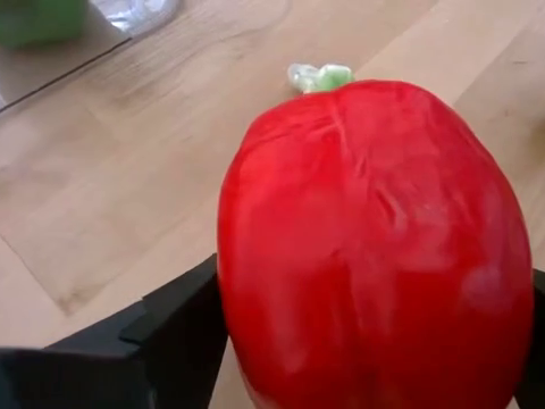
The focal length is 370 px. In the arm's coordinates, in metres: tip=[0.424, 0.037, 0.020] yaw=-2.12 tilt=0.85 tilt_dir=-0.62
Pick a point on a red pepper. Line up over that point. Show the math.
Red pepper: pixel (375, 245)
Where the gripper would land: (349, 272)
Error right in the image ≈ -0.002 m
Error up in the image ≈ -0.010 m (as if seen from straight overhead; perspective puts the point's pixel above the landing spot)
Image right, in the arm's axes = (cos(yaw), sin(yaw)) = (cos(-2.12), sin(-2.12)) = (-0.522, -0.853)
Image up, in the arm's axes = (-sin(yaw), cos(yaw)) = (0.853, -0.522)
Move = error right × image right + error up × image up = -0.002 × (-0.522, -0.853) + (-0.010) × (0.853, -0.522) = (-0.007, 0.007) m
New position = tip + move = (0.424, 0.037) + (-0.007, 0.007) = (0.417, 0.044) m
Distance to move = √((-0.007)² + 0.007²) = 0.010 m
Lined up before moving (within 0.02 m)? 0.010 < 0.02, so yes
